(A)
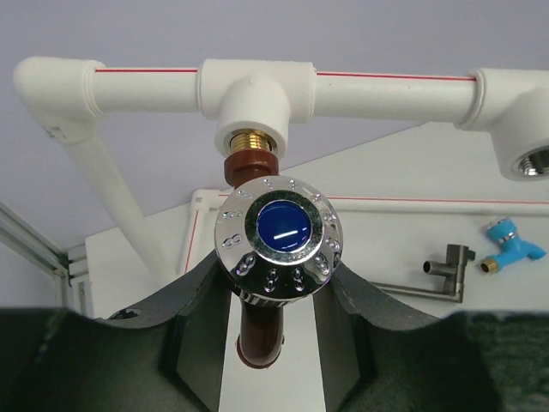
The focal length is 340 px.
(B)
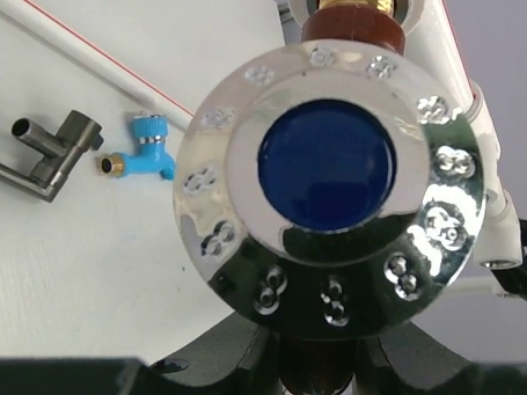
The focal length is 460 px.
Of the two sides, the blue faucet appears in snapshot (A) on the right.
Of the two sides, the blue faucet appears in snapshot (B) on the left.
